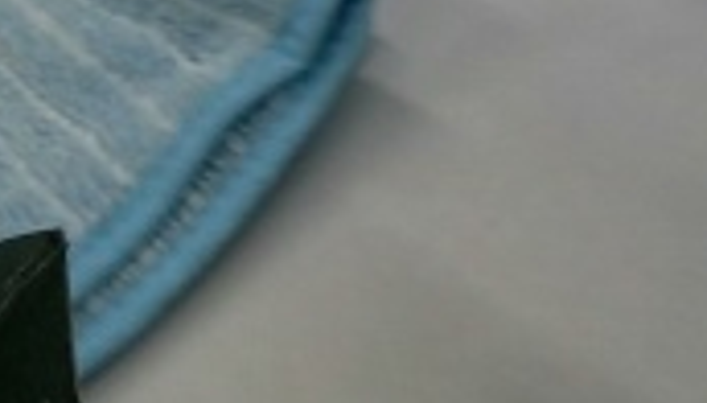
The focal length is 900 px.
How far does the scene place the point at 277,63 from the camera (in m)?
0.196

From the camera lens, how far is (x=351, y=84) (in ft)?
0.682

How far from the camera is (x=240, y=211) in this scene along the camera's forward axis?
0.185m

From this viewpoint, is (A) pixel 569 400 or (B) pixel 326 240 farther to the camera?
(B) pixel 326 240

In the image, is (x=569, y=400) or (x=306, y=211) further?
(x=306, y=211)

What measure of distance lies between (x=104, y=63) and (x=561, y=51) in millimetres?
111

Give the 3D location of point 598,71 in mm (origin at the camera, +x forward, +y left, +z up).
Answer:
(194, -52, 28)

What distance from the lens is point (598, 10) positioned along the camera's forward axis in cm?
20.5

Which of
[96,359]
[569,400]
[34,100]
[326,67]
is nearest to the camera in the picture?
[569,400]

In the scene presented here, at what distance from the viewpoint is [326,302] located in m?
0.174

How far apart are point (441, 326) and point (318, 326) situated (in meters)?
0.024

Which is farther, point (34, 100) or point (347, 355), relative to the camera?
point (34, 100)

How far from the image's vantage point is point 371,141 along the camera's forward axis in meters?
0.196

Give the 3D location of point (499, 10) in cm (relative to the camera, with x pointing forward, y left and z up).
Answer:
(21.2, -3.4, 4.5)

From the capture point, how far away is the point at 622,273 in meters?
0.164

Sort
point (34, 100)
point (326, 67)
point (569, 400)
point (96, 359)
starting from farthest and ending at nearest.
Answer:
point (34, 100)
point (326, 67)
point (96, 359)
point (569, 400)

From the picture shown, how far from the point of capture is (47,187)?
21.0 cm

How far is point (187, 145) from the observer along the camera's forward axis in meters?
0.191

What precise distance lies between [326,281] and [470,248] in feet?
0.095

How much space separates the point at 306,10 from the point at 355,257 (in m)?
0.057

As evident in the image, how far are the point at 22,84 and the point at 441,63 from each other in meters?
0.110

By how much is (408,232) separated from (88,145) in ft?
0.277

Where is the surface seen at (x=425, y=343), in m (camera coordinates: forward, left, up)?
(0.164, -0.013, -0.026)
